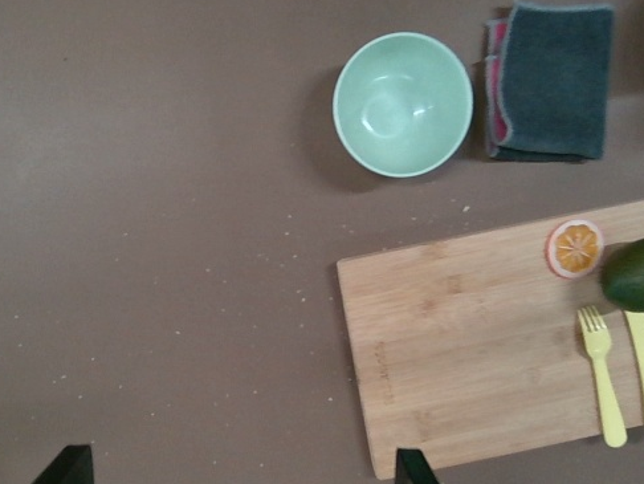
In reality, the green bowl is 0.119 metres wide.
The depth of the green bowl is 0.471 metres.
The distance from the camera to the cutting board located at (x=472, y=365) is 0.521 metres.
